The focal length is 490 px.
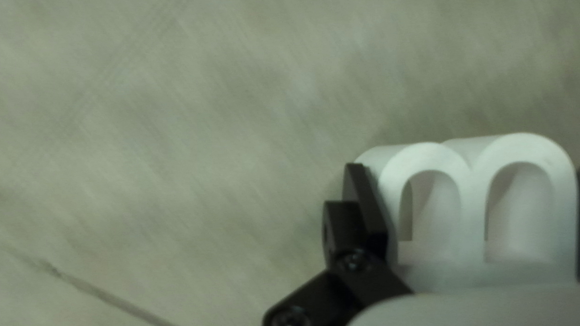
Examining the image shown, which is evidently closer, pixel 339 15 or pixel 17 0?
pixel 17 0

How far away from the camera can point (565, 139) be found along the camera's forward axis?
286 millimetres

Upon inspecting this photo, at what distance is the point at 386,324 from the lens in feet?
0.253

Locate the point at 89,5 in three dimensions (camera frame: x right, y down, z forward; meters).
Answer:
(-0.078, -0.062, 0.190)

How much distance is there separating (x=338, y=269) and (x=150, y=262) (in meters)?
0.163

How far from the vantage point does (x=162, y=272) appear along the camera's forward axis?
25.2 centimetres

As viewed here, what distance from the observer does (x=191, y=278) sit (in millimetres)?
258

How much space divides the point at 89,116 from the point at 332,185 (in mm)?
123

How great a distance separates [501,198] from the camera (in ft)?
0.571

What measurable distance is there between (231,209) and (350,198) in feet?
0.374

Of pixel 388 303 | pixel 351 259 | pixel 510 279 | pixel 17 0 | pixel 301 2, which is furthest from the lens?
pixel 301 2

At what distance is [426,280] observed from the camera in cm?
15.4

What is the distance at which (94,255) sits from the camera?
237 mm

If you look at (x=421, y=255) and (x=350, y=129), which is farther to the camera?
(x=350, y=129)

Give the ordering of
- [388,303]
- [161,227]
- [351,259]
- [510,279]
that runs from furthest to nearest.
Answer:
[161,227], [510,279], [351,259], [388,303]

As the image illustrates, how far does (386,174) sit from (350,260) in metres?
0.045

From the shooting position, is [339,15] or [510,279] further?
[339,15]

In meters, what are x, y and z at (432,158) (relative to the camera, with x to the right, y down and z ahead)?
(0.044, -0.001, 0.153)

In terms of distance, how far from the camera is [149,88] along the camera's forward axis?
0.688ft

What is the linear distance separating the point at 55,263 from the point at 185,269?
63mm

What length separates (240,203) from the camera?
247 mm

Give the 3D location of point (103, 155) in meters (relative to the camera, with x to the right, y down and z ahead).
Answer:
(-0.084, -0.003, 0.216)
